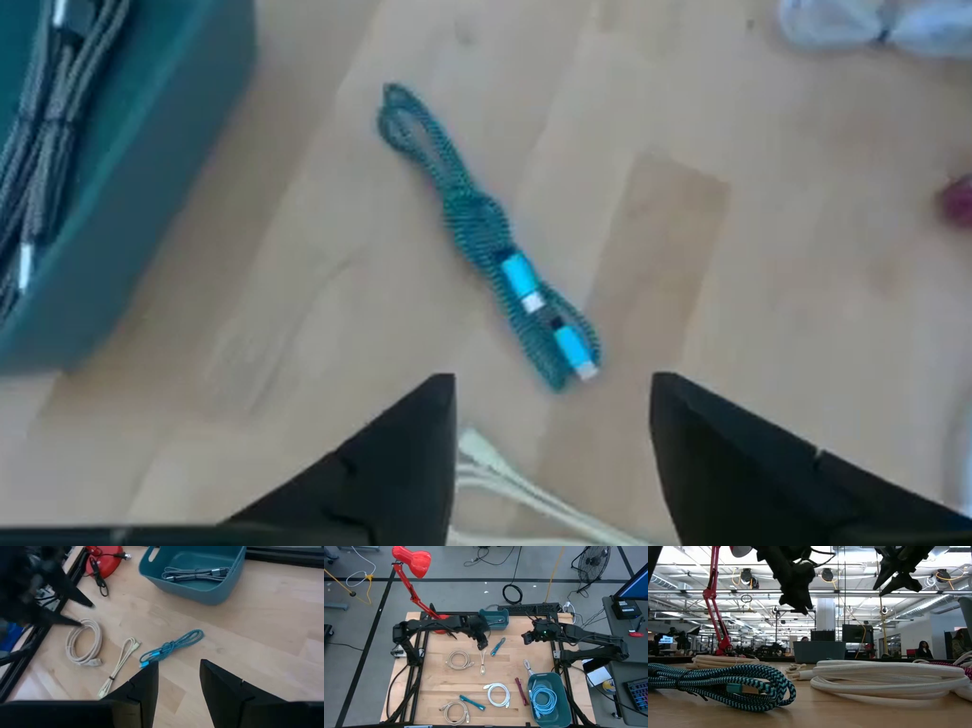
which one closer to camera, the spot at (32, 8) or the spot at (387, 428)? the spot at (387, 428)
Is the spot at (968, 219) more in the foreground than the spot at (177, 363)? no
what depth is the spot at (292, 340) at 25.3 centimetres
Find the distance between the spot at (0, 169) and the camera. 23.5 centimetres
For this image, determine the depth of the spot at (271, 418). 24.5 centimetres
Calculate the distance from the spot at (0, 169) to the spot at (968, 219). 43.6 centimetres
